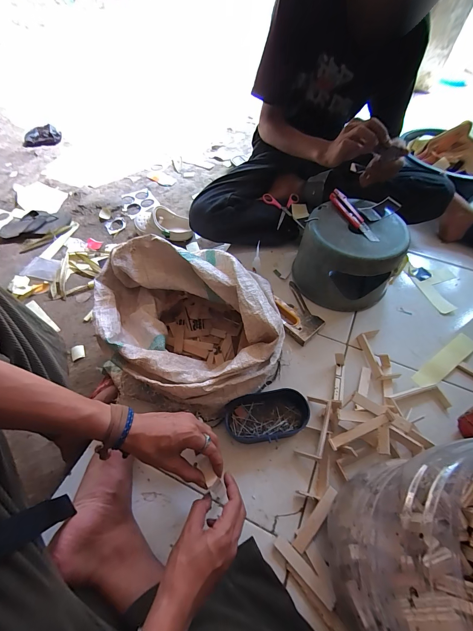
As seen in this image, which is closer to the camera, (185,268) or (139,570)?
(139,570)

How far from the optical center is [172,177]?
1.218 metres

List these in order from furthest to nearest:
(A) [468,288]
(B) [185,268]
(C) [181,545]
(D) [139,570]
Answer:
(A) [468,288] → (B) [185,268] → (D) [139,570] → (C) [181,545]

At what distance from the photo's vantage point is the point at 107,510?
0.419 m

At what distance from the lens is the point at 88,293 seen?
934 millimetres

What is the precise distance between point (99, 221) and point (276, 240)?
2.474ft

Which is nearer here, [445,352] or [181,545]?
[181,545]

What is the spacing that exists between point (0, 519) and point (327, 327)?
633mm

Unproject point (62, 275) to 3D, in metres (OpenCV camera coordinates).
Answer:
(-0.607, -0.140, 0.971)

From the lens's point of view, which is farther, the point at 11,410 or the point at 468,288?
the point at 468,288

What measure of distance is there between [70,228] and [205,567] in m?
1.176

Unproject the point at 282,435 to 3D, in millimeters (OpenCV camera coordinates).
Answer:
(86, 225, 524)

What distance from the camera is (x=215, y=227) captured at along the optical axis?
2.556 feet

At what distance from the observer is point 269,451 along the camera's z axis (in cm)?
52.0

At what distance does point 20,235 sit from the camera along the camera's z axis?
1063mm

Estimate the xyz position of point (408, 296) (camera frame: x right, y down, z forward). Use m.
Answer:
(0.445, -0.049, 0.719)

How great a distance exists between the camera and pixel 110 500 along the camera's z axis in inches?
16.84

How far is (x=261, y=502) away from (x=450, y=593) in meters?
0.255

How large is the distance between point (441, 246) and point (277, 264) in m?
0.507

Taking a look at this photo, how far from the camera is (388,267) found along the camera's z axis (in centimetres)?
59.5

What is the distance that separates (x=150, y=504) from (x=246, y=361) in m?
0.291

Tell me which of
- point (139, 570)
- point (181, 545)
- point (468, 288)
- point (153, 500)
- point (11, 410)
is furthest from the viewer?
point (468, 288)

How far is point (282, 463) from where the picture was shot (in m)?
0.507
